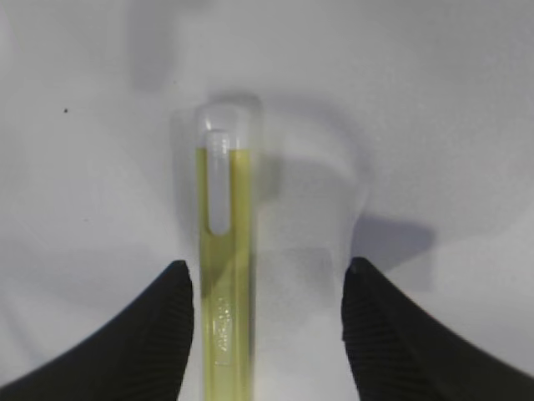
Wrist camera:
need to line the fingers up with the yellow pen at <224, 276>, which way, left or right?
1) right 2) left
2
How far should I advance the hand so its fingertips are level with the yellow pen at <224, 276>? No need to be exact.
8 mm
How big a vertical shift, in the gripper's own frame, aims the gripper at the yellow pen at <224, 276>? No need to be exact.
8 mm down
